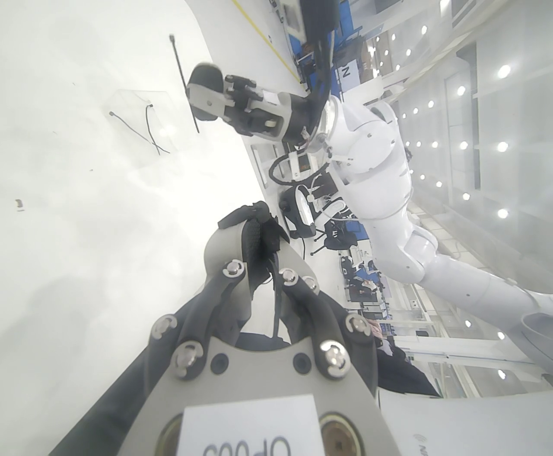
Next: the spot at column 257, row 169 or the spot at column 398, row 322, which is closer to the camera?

The spot at column 257, row 169

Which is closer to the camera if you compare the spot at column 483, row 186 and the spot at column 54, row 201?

The spot at column 54, row 201

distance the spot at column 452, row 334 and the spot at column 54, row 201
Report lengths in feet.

~22.0 feet

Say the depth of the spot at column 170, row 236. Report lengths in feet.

~1.1 feet

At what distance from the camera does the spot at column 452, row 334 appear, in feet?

~14.7 feet

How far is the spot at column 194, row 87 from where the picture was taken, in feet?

~0.7 feet

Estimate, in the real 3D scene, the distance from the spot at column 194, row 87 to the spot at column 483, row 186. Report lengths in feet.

~23.0 feet

